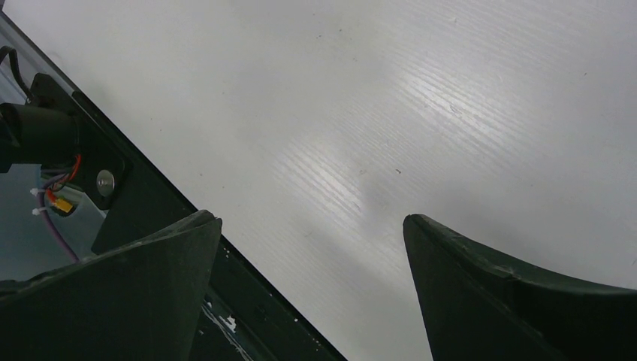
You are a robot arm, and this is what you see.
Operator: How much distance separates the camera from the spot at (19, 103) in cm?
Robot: 43.6cm
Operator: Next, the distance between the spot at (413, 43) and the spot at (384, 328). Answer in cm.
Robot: 21.2cm
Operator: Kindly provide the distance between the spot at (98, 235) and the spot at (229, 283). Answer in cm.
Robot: 19.3cm
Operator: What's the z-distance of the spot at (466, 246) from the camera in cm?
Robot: 10.2cm
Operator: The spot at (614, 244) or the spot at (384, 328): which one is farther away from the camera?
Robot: the spot at (384, 328)
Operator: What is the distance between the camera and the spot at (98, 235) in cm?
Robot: 37.7cm
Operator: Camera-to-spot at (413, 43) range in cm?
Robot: 23.3cm
